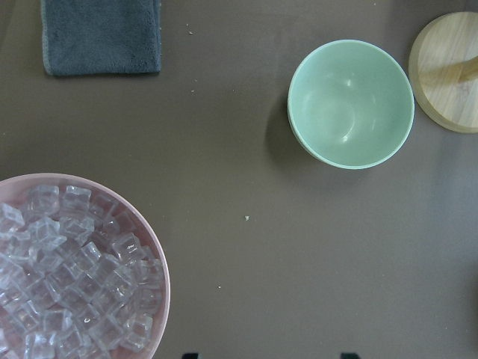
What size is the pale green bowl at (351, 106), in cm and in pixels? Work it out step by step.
Real size ~ 13.2 cm
Edge pixels: (342, 167), (360, 41)
Size in pixels = sqrt((360 - 342)**2 + (167 - 41)**2) = 127 px
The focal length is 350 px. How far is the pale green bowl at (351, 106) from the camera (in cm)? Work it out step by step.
Depth = focal length * real size / size in pixels = 350 * 13.2 / 127 = 36.4 cm
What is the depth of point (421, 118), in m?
0.42
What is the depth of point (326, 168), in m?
0.41
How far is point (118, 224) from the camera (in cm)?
32.1
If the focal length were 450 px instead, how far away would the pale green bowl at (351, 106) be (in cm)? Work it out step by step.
Depth = focal length * real size / size in pixels = 450 * 13.2 / 127 = 46.8 cm
